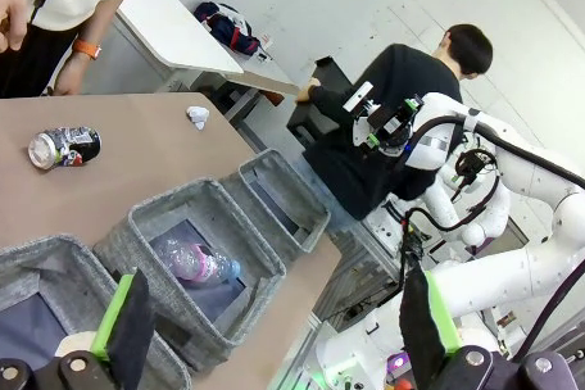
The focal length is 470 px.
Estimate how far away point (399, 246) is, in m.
2.069
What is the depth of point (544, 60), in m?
3.108
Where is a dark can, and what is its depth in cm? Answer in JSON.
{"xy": [64, 145], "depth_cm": 64.2}
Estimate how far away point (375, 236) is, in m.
2.034
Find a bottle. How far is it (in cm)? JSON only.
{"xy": [196, 264], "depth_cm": 65.7}
